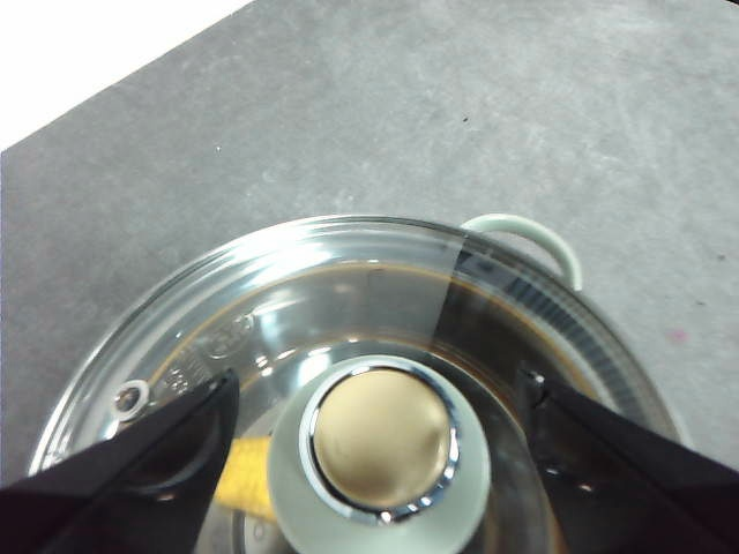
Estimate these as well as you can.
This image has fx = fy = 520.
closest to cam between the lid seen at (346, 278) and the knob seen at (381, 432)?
the knob
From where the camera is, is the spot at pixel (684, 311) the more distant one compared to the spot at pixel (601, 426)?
yes
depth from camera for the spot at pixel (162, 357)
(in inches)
8.7 in
